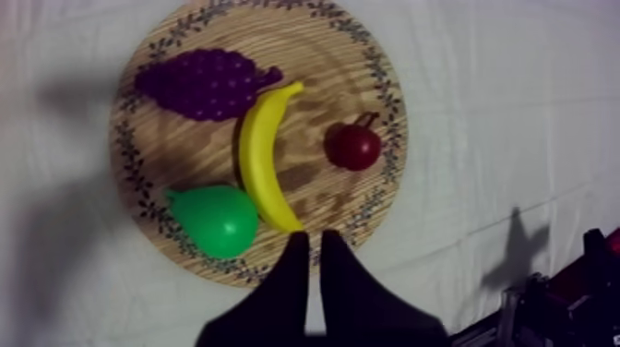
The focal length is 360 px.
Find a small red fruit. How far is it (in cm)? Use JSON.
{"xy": [353, 142], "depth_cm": 35.4}
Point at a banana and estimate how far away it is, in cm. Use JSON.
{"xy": [266, 114], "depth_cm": 33.7}
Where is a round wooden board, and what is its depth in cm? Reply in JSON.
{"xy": [300, 35], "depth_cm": 36.4}
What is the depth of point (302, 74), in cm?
37.4
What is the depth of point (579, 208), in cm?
56.6
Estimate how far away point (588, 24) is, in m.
0.551
